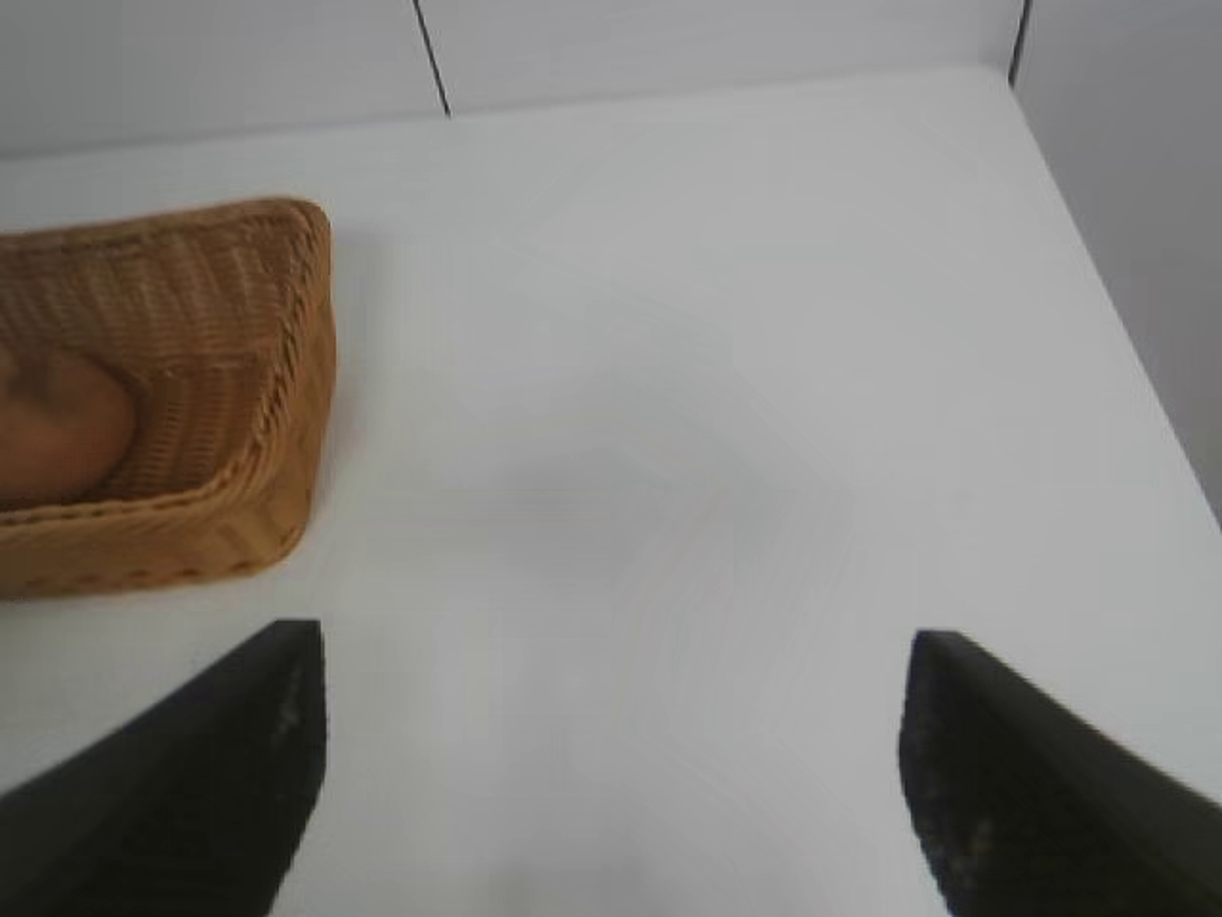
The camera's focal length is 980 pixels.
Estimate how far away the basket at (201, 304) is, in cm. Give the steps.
Real size ≈ 18.0 cm
Opposite edges: (167, 214), (167, 583)
Size in pixels = 583 − 214 = 369 px
Depth = focal length × real size ÷ size in pixels = 980 × 18.0 ÷ 369 = 47.8 cm
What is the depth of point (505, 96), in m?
0.685
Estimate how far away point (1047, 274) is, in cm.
52.4
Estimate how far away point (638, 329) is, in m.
0.524
